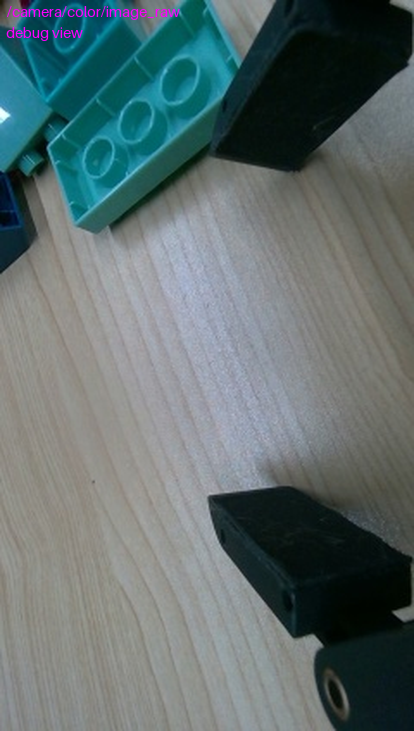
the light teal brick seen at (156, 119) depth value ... 10.4 cm.
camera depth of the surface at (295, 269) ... 9.9 cm.
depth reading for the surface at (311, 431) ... 9.7 cm.
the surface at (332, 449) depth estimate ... 9.4 cm.
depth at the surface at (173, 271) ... 11.7 cm.
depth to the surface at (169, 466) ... 11.6 cm.
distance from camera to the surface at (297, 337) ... 9.8 cm.
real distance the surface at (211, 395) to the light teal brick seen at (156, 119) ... 8.0 cm.
